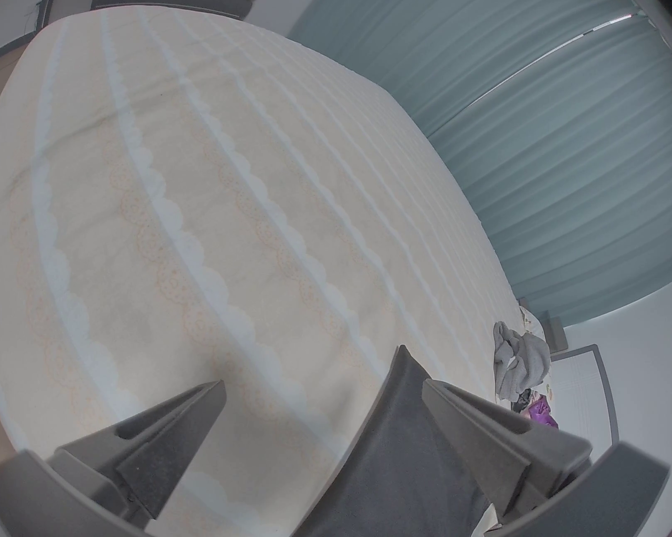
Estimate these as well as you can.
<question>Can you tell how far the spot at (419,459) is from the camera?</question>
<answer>0.139 m</answer>
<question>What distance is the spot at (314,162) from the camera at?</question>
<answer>0.237 m</answer>
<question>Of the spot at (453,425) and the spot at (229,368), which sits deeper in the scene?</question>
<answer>the spot at (229,368)</answer>
